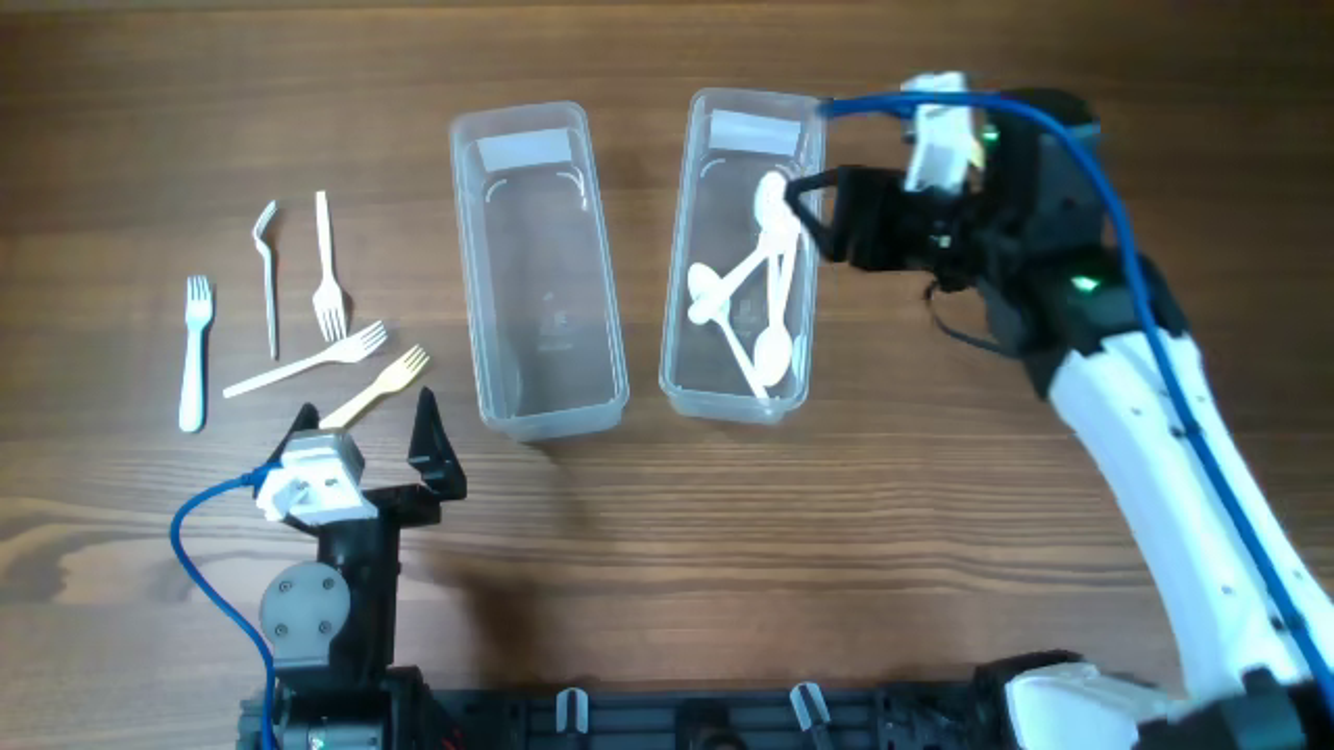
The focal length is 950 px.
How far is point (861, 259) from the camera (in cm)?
63.8
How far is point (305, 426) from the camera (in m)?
0.748
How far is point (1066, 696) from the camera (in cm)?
60.5
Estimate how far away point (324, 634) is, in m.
0.583
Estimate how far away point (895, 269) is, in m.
0.662
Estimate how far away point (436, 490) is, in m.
0.729
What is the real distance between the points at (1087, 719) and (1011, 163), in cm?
33.5
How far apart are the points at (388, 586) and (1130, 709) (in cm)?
48.6
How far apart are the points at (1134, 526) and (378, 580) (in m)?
0.488
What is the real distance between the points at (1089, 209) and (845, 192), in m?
0.158
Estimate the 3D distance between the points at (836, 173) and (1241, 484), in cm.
31.7
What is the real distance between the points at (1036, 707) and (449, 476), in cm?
44.4
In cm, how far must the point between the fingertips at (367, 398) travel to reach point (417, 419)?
6.3
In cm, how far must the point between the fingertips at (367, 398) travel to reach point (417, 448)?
8.8
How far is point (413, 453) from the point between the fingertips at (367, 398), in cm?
8.9
